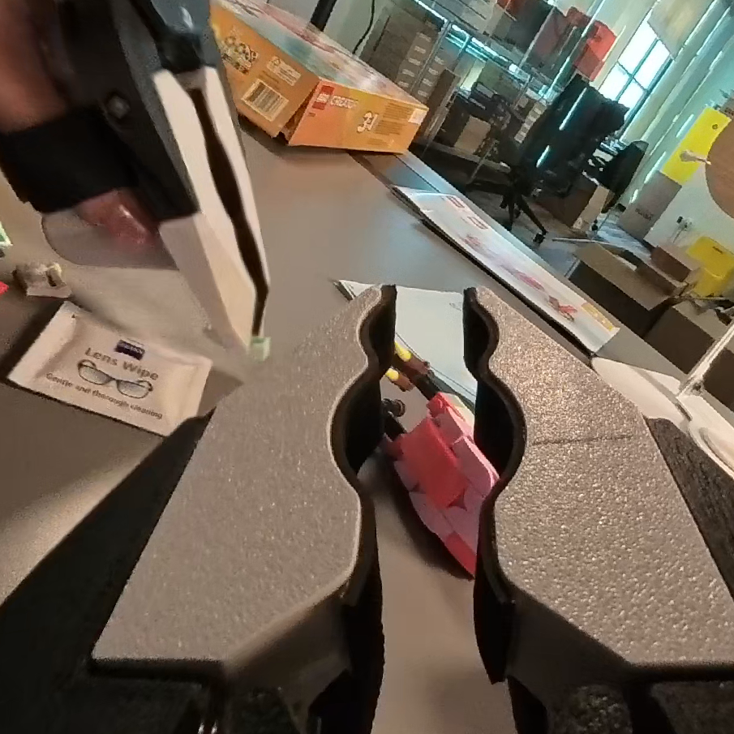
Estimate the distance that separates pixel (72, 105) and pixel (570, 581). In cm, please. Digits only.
19.6
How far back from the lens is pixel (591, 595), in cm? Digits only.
6.9
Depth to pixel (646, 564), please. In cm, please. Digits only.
7.1
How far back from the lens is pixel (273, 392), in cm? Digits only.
10.2
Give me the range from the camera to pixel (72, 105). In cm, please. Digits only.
19.9
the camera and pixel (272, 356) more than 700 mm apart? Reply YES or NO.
NO.
